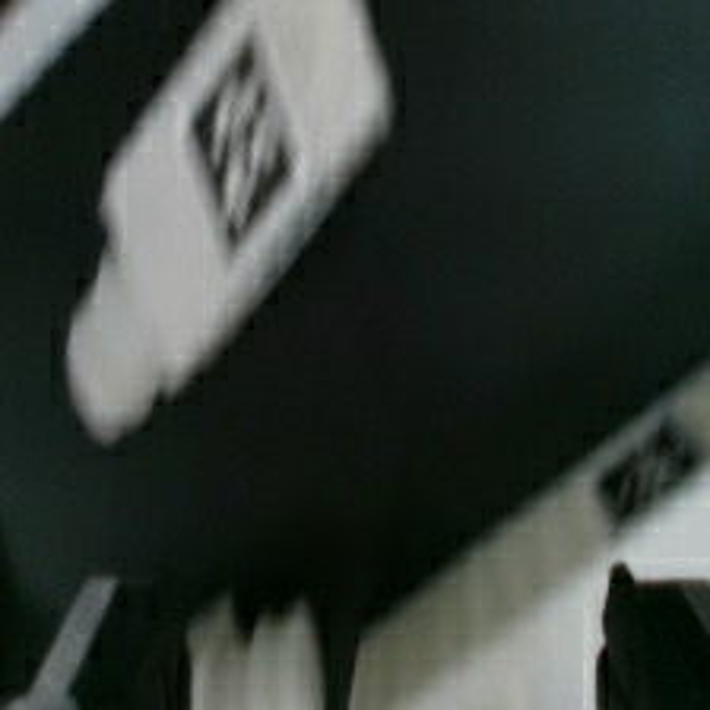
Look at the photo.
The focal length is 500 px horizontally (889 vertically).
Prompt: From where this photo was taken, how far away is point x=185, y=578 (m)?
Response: Around 0.160 meters

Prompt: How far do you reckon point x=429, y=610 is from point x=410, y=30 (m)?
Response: Around 0.093 meters

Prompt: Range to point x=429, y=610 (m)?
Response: Around 0.147 meters

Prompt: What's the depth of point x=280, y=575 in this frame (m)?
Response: Around 0.156 meters

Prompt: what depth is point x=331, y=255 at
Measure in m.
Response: Around 0.144 meters

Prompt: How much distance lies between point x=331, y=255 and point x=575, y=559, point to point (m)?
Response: Around 0.081 meters

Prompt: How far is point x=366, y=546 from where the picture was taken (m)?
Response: Around 0.151 meters

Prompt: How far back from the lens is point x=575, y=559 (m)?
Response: Around 0.134 meters

